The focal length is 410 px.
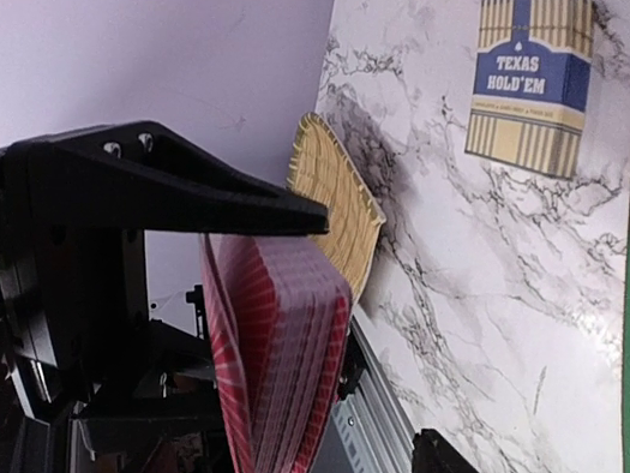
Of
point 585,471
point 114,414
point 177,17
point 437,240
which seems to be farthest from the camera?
point 177,17

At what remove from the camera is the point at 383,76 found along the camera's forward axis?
341 millimetres

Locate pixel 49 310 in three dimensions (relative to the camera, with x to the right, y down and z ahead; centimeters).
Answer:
(-7.6, 2.1, 10.1)

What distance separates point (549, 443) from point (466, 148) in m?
0.167

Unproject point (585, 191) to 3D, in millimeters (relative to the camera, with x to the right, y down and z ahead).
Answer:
(127, -22, 165)

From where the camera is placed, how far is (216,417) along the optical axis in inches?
4.92

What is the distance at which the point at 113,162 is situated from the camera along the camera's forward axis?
9.4cm

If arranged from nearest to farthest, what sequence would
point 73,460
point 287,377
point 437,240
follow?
point 287,377
point 437,240
point 73,460

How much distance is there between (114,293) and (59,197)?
0.063 metres

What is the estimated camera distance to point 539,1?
0.513ft

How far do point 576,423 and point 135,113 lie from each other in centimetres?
54.1

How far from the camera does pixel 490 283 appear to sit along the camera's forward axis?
229mm

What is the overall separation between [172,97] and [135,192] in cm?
44.6

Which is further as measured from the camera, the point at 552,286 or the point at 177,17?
the point at 177,17

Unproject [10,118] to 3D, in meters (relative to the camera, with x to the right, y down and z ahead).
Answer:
(-0.391, -0.157, 0.418)

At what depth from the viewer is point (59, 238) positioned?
0.341 feet

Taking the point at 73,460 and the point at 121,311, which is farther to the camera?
the point at 73,460

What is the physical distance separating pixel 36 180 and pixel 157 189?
3.3cm

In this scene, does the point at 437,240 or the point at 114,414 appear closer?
the point at 114,414

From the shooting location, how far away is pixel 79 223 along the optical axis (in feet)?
0.308

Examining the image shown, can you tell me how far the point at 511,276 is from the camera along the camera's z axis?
0.212m

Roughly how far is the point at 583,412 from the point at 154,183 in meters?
0.204

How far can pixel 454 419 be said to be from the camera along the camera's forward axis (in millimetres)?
250
